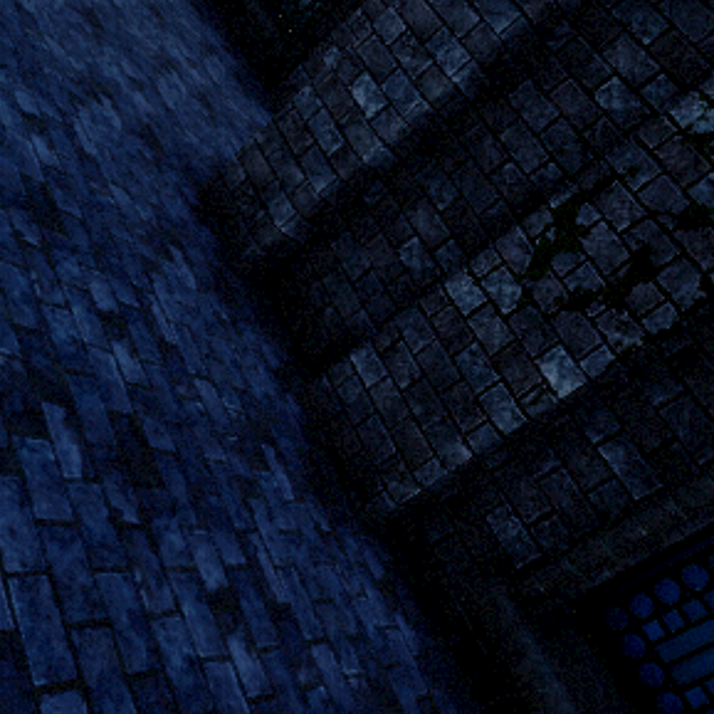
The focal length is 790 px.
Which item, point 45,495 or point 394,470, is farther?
point 394,470

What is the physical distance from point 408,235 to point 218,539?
2.68 meters

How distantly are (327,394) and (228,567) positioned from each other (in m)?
1.86

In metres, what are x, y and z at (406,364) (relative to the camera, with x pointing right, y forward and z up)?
(0.28, 4.83, -0.05)

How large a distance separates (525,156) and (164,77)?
147 inches

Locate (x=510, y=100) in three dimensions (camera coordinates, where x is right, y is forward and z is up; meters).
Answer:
(0.96, 5.20, 1.64)

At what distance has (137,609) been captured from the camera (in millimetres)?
2747

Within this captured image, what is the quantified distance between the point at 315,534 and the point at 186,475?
935 millimetres

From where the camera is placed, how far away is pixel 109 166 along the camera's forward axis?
4.94 metres

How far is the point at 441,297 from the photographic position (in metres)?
4.82

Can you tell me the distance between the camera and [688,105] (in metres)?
4.37

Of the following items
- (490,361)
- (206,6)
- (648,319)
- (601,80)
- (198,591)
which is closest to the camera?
(198,591)

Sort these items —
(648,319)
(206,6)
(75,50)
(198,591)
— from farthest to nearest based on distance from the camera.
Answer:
(206,6) > (75,50) > (648,319) > (198,591)

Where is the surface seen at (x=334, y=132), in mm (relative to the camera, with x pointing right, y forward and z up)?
(-173, 5454, 1533)

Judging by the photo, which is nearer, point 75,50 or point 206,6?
point 75,50

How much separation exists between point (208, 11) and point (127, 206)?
726 centimetres

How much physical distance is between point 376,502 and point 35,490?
2426 millimetres

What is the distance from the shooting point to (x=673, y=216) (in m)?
4.28

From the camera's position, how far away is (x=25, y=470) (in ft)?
8.90

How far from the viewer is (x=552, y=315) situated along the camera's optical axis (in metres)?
4.47

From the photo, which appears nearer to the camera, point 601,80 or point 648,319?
point 648,319

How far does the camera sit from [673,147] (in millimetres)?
4358

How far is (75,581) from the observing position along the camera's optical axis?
2.59 meters
